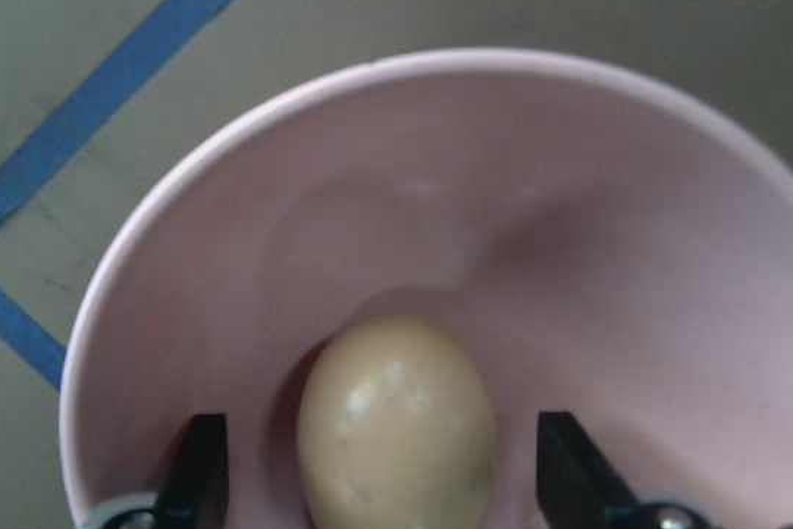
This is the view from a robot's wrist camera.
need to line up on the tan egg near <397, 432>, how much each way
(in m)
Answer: Right by 0.001 m, up by 0.015 m.
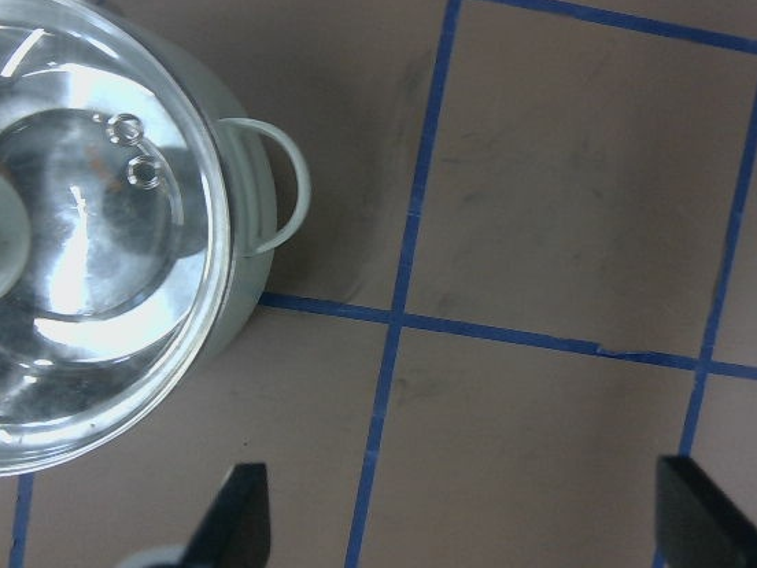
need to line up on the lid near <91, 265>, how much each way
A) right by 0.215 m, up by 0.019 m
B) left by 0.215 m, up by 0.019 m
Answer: B
